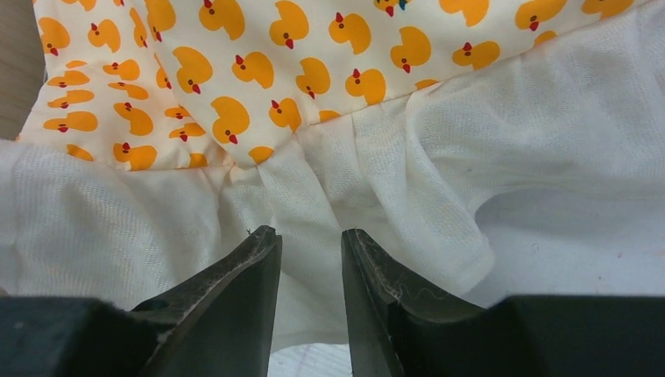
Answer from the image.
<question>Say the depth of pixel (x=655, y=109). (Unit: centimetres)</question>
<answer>Approximately 13.1 cm.</answer>
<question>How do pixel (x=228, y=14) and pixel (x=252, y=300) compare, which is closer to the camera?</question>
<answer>Pixel (x=252, y=300), by the look of it.</answer>
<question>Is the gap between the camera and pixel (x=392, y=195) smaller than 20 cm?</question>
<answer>Yes</answer>
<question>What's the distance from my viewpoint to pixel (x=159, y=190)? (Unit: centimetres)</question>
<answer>It's about 13.5 cm away.</answer>
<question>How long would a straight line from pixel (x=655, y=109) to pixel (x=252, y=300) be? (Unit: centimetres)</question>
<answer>They're about 14.5 cm apart.</answer>
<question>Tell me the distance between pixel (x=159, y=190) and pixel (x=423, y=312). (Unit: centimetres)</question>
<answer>The distance is about 10.6 cm.</answer>
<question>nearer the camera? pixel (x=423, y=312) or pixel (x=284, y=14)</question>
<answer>Pixel (x=423, y=312), by the look of it.</answer>
